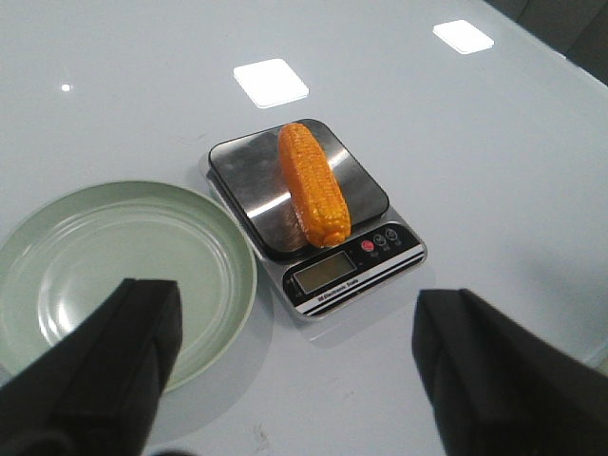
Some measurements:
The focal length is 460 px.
If one sentence says the plate at pixel (x=106, y=233) is not left of centre and another says the plate at pixel (x=106, y=233) is not right of centre, which sentence is correct, the second or the first?
Answer:
The second.
To approach the plate at pixel (x=106, y=233), should a gripper at the image's centre head right or left in the picture?
Answer:
Left.
